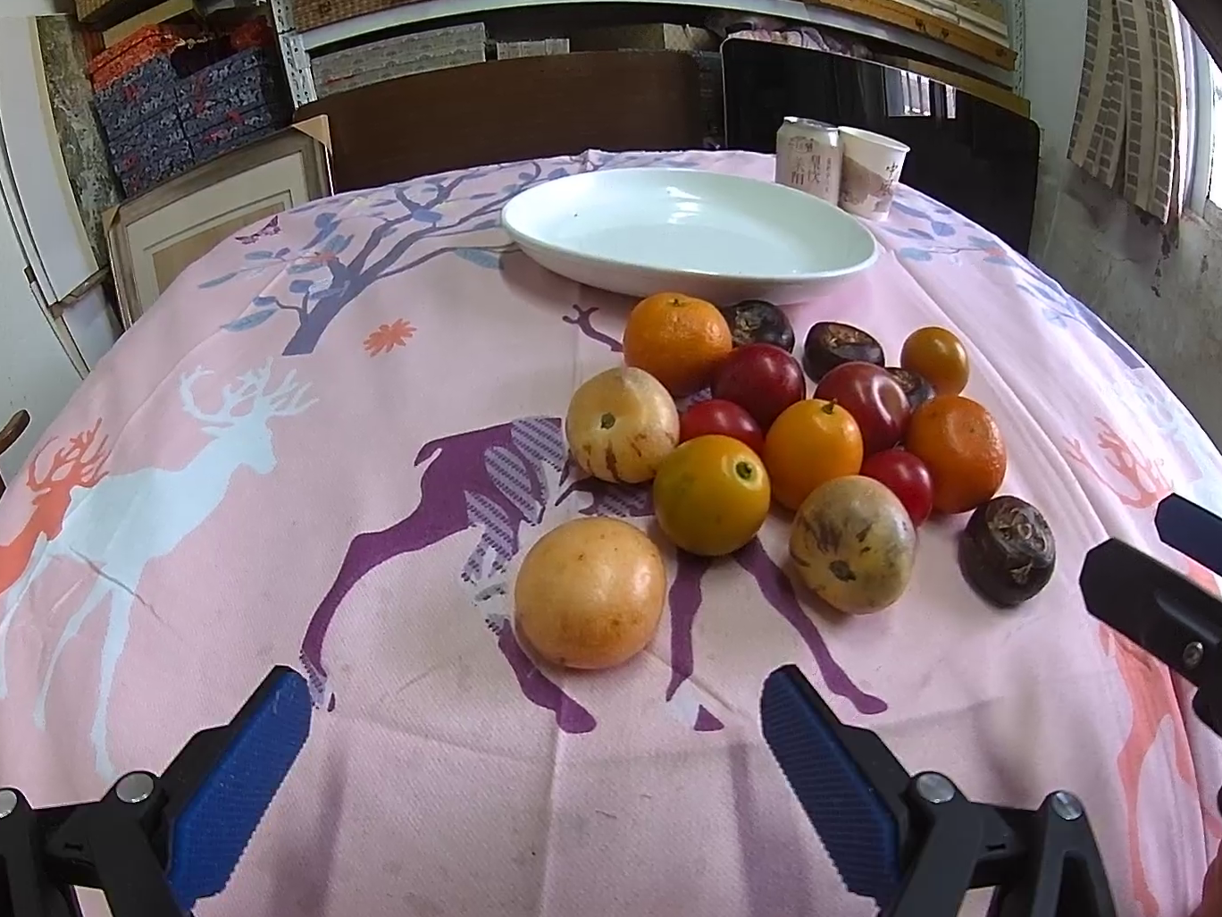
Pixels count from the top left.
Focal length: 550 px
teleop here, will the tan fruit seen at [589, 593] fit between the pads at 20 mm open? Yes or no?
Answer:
no
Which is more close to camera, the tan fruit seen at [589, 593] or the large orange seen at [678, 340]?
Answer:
The tan fruit is closer.
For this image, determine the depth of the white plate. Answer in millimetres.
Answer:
The depth is 348 mm.
